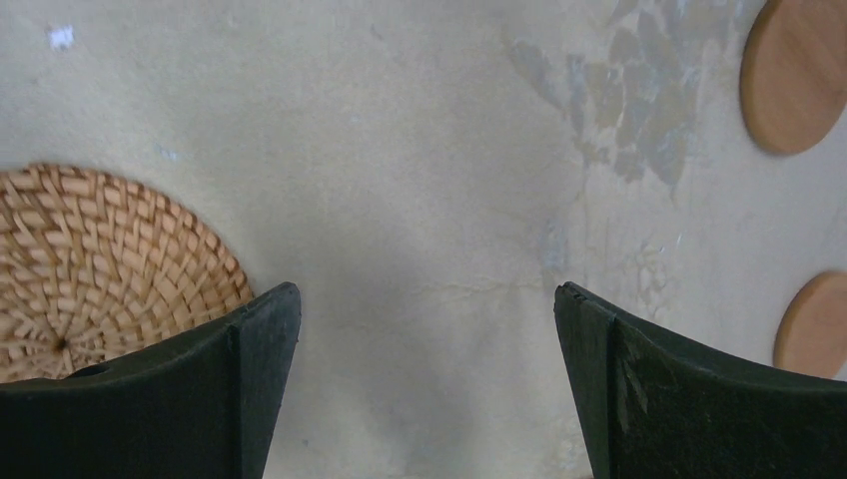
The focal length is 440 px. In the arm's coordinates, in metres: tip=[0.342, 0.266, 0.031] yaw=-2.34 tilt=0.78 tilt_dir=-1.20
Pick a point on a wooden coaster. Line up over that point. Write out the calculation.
Wooden coaster: pixel (795, 52)
Going straight down, the gripper lands at: (404, 274)
Error right in the image: about 0.213 m
Error up in the image: about 0.099 m
Image right, in the arm's axes = (cos(yaw), sin(yaw)) = (cos(-2.34), sin(-2.34)) = (-0.696, -0.718)
Image up, in the arm's axes = (-sin(yaw), cos(yaw)) = (0.718, -0.696)
Move = error right * image right + error up * image up = 0.213 * (-0.696, -0.718) + 0.099 * (0.718, -0.696) = (-0.077, -0.222) m
New position = tip + move = (0.342, 0.266) + (-0.077, -0.222) = (0.265, 0.044) m
Length of the move = sqrt((-0.077)^2 + (-0.222)^2) = 0.235 m
Lined up before moving (within 0.02 m)? 0.235 >= 0.02, so no
